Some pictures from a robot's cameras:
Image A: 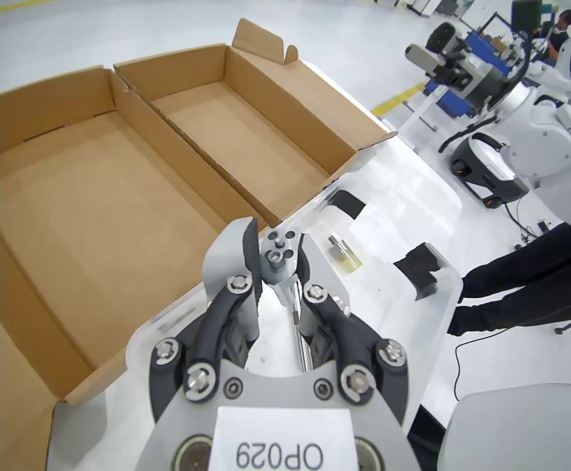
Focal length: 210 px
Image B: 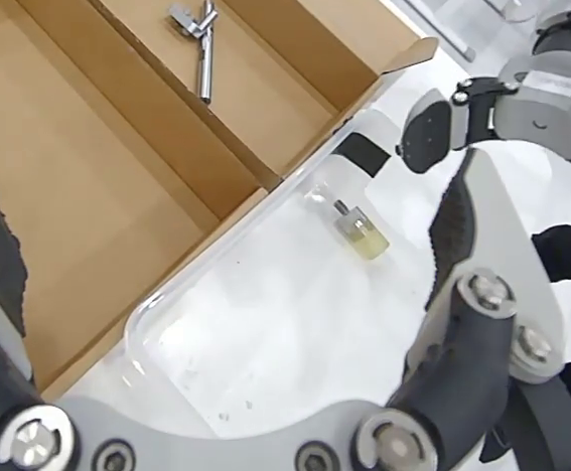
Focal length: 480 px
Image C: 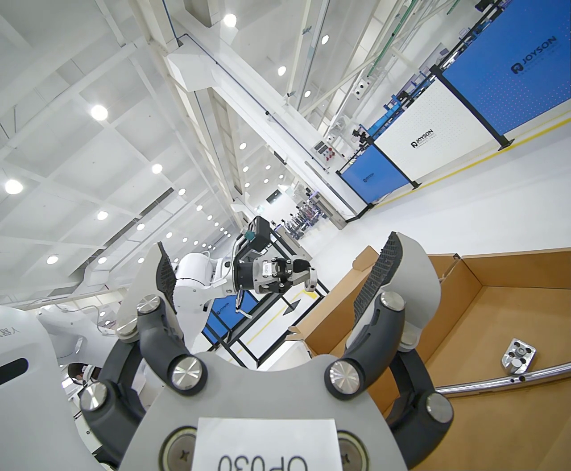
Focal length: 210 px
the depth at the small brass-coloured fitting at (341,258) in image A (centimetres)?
about 32.0 centimetres
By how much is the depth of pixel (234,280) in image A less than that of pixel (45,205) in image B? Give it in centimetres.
23.7 centimetres
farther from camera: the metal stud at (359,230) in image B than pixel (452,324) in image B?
yes
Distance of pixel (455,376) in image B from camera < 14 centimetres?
yes
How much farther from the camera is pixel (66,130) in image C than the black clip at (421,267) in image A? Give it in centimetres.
223.1 centimetres
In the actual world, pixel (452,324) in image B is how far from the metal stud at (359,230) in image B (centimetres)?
about 37.8 centimetres
